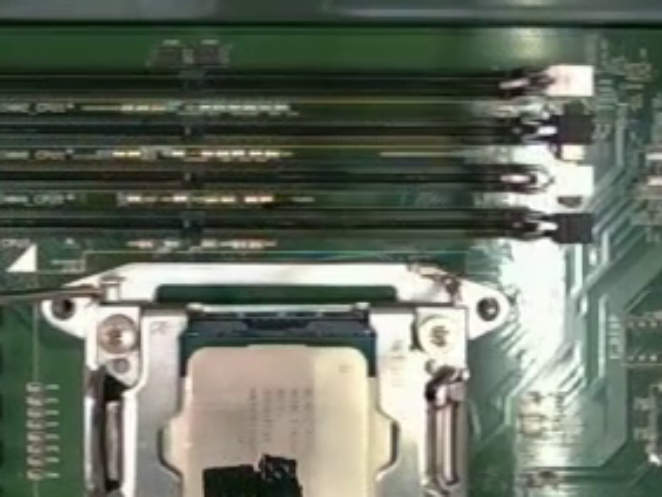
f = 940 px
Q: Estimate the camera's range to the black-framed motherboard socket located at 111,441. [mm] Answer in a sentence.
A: The camera is separated from the black-framed motherboard socket located at 111,441 by 204mm.
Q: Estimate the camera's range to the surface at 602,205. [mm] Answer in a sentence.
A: The camera is separated from the surface at 602,205 by 220mm.
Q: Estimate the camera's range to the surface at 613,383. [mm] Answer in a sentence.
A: The camera is separated from the surface at 613,383 by 223mm.
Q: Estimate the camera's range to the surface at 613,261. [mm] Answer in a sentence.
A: The camera is separated from the surface at 613,261 by 221mm.
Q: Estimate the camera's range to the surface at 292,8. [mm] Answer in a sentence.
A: The camera is separated from the surface at 292,8 by 190mm.
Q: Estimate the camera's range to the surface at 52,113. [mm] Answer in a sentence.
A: The camera is separated from the surface at 52,113 by 198mm.
